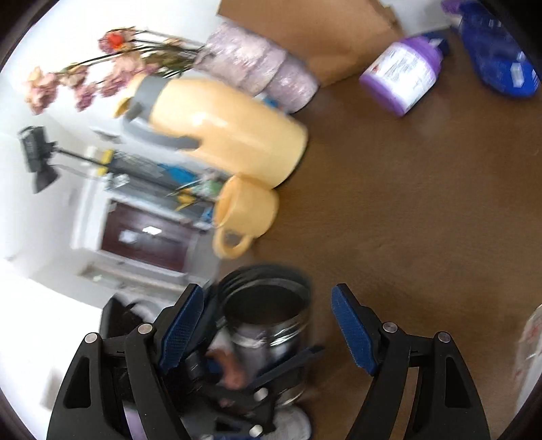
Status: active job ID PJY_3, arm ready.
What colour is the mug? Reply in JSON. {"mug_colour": "yellow"}
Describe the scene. A tilted view shows a brown tabletop with several household items on it, including a mug, a large pale cylindrical container and a dark cylindrical object near the gripper. Flowers in a patterned vase stand towards the back, and a cluttered, blurry room is visible on the left.
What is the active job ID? The active job ID is PJY_3.
Depth estimate for the brown table seen at (423, 220), please. I need it in centimetres. Roughly is fine. Number only. 14
Tell me how far into the scene point (210, 224) sits, measured from the camera. I need it in centimetres. Roughly is fine. Number only. 300
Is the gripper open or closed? The gripper is open.
Camera distance of the purple bottle seen at (402, 78) in centimetres? Roughly is fine. Number only. 13
